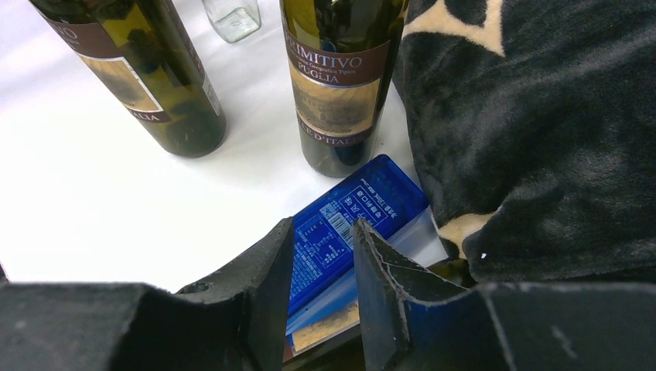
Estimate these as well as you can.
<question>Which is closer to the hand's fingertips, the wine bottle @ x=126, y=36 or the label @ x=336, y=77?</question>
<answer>the label</answer>
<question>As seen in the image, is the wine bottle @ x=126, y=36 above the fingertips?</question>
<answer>yes</answer>
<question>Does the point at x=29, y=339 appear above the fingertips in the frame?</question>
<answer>no</answer>
